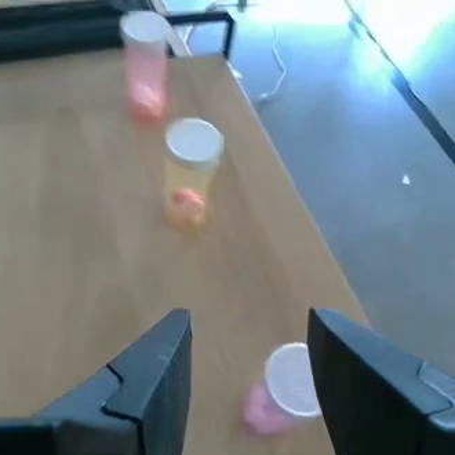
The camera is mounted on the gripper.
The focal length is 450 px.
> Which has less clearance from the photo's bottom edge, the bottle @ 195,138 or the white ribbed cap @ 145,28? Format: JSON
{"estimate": "the bottle"}
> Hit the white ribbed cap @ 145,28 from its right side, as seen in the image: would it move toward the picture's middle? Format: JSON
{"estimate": "no"}
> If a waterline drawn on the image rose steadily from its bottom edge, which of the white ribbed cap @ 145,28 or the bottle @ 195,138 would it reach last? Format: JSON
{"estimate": "the white ribbed cap"}
